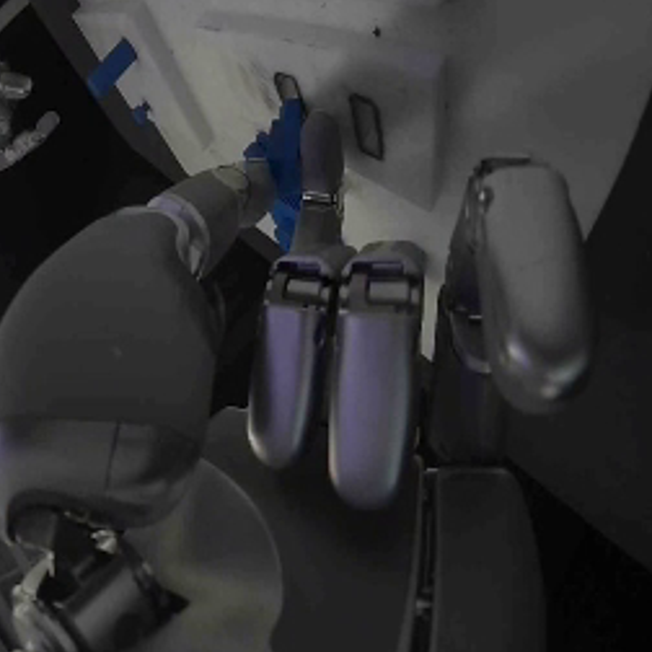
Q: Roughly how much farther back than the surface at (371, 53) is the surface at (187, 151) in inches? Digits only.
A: 8.9
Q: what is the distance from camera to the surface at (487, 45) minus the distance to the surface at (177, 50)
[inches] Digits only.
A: -3.8
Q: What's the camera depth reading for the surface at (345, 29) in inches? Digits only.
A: 3.7
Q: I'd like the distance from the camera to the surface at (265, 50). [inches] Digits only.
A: 4.4
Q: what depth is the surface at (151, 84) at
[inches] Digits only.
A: 8.0
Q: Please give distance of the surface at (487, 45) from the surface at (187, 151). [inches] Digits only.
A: 12.4
